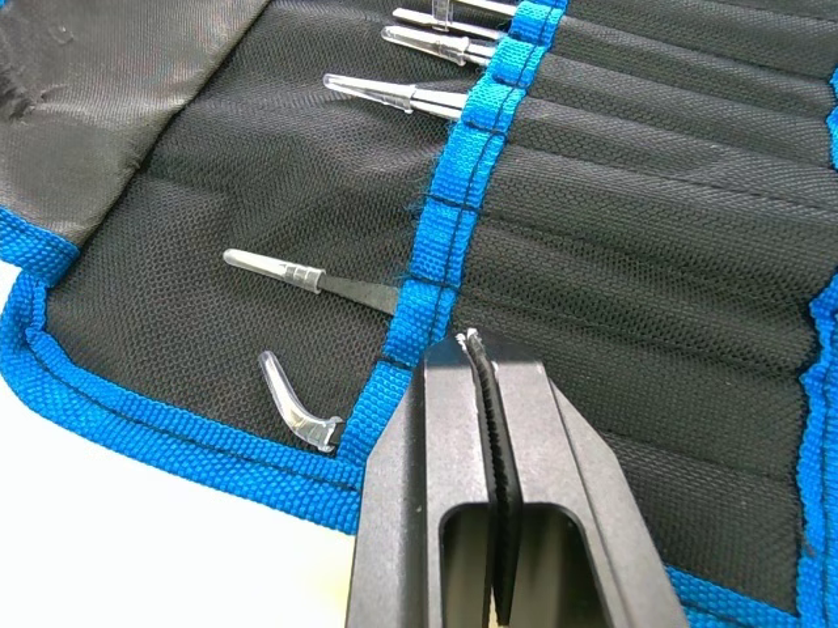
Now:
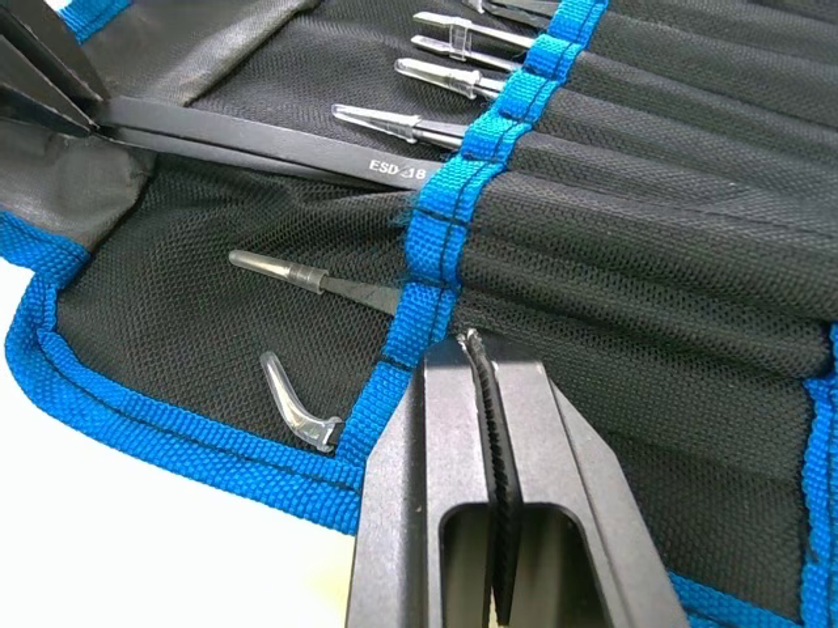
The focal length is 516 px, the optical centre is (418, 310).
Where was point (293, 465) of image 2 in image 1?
moved
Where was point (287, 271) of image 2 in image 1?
moved
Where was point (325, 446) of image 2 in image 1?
moved
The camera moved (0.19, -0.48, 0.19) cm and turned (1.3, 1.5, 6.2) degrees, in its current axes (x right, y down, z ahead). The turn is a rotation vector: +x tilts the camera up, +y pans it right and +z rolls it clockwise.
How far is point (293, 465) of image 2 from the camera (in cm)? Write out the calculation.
Same point in image 1: it moved, so can't triangulate
Depth by eye ≈ 9.8 cm
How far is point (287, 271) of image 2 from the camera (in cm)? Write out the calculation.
Same point in image 1: it moved, so can't triangulate
Depth by eye ≈ 11.5 cm
